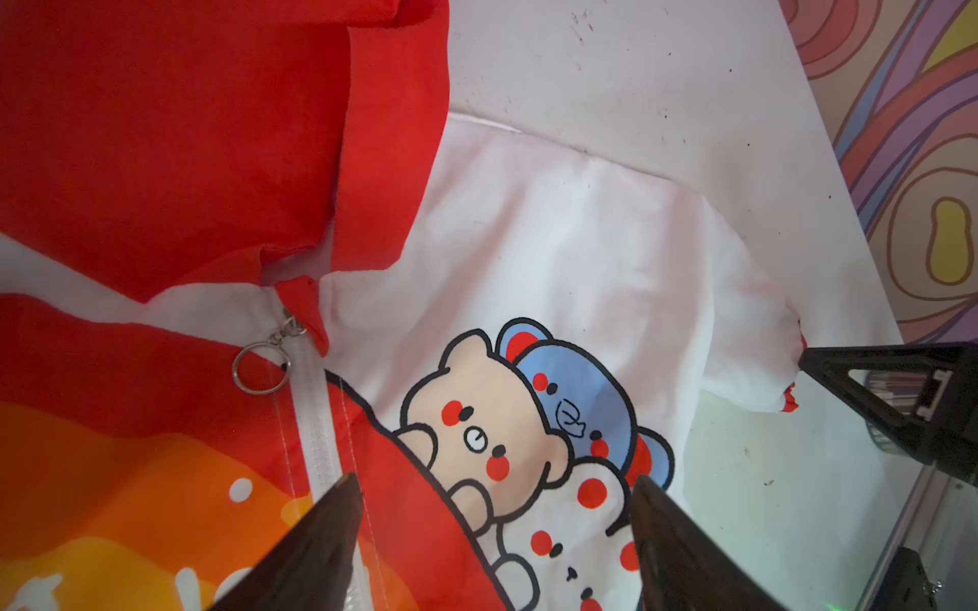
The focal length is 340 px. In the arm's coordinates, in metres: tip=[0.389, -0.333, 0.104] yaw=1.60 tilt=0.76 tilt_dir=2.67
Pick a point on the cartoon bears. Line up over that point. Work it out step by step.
Cartoon bears: pixel (475, 423)
Spot straight below the gripper: (420, 440)
Gap right in the image ≈ 0.028 m
Gap up in the image ≈ 0.005 m
Image right, in the arm's axes = (cos(yaw), sin(yaw)) = (cos(1.60), sin(1.60)) = (-0.029, 1.000)
Image up, in the arm's axes = (-sin(yaw), cos(yaw)) = (-1.000, -0.029)
Move = gap right · image right + gap up · image up = 0.028 · (-0.029, 1.000) + 0.005 · (-1.000, -0.029) = (-0.006, 0.028) m
Target = tip + move = (0.389, -0.333) + (-0.006, 0.028) = (0.383, -0.305) m
Distance to move = √((-0.006)² + 0.028²) = 0.029 m
Lined up already (within 0.02 m)? 0.029 ≥ 0.02, so no
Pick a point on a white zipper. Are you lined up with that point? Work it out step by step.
White zipper: pixel (311, 423)
Spot straight below the gripper: (420, 440)
Gap right in the image ≈ -0.049 m
Gap up in the image ≈ 0.009 m
Image right, in the arm's axes = (cos(yaw), sin(yaw)) = (cos(1.60), sin(1.60)) = (-0.029, 1.000)
Image up, in the arm's axes = (-sin(yaw), cos(yaw)) = (-1.000, -0.029)
Move = gap right · image right + gap up · image up = -0.049 · (-0.029, 1.000) + 0.009 · (-1.000, -0.029) = (-0.008, -0.049) m
Target = tip + move = (0.389, -0.333) + (-0.008, -0.049) = (0.381, -0.382) m
Distance to move = √((-0.008)² + (-0.049)²) = 0.050 m
Lined up (within 0.02 m)? 0.050 ≥ 0.02, so no
